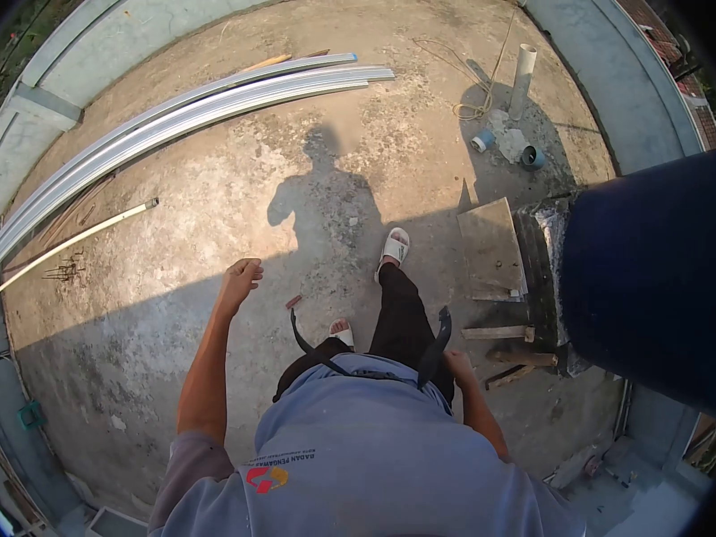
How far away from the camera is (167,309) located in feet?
4.075

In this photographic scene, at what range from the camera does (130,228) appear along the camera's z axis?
4.105 feet

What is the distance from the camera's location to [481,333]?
1198 mm

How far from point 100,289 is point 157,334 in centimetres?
62.1

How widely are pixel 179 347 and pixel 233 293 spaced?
1.150 metres

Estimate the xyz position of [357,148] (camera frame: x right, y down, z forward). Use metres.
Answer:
(0.001, -0.613, 1.316)

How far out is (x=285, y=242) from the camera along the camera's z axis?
129.0 centimetres

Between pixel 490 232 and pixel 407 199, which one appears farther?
pixel 407 199

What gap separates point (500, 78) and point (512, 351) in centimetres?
167.9

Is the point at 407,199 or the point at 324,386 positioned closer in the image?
the point at 324,386

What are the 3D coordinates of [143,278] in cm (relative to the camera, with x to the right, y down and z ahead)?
(-125.1, 4.7, 125.0)

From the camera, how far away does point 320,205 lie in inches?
51.27

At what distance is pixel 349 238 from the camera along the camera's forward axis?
4.349 feet

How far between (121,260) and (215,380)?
1.541 meters

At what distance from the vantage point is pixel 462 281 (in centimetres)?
131.9

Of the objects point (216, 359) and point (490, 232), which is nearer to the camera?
point (216, 359)

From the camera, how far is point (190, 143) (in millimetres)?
1294

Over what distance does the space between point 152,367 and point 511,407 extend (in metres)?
2.201

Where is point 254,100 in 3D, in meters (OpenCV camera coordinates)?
(-0.548, -0.923, 1.214)

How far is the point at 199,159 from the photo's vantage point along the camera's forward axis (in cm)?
129.6

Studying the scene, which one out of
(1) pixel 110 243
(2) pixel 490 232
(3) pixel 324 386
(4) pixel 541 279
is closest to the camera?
(3) pixel 324 386

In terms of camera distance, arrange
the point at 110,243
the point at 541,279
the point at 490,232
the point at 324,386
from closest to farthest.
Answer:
1. the point at 324,386
2. the point at 541,279
3. the point at 490,232
4. the point at 110,243

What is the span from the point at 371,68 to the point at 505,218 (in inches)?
43.78
